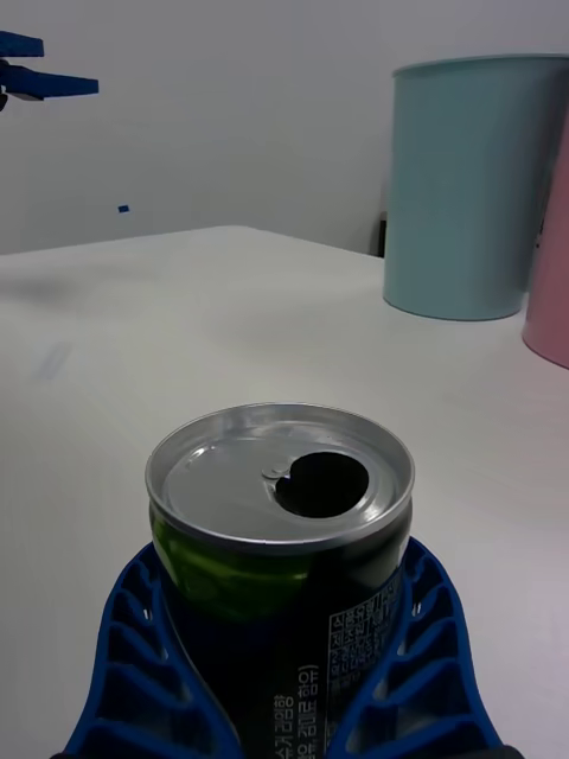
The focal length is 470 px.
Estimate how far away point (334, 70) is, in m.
1.579
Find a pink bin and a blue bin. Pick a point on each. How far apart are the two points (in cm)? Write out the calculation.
Pink bin: pixel (545, 327), depth ≈ 37.5 cm
Blue bin: pixel (471, 170), depth ≈ 40.0 cm
Difference in the image plane ≈ 14.9 cm
Depth difference = 40.0 - 37.5 = 2.5 cm
Straight-line distance = sqrt(difference in the image plane^2 + depth difference^2) = sqrt(14.9^2 + 2.5^2) = 15.1 cm
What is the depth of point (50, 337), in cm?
44.8
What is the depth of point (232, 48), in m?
1.360
